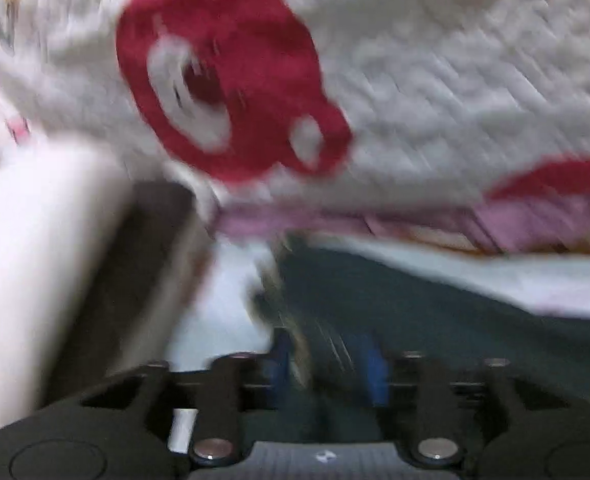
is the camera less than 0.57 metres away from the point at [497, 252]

yes

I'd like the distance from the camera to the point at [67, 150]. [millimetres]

Roughly 225 millimetres from the viewpoint.

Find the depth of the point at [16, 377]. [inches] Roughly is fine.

It's about 6 inches away.

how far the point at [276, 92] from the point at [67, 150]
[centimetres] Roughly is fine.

16 centimetres

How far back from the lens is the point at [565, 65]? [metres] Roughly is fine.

The point at [565, 65] sits about 0.19 metres away.

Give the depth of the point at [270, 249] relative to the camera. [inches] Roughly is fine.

Depth: 14 inches.

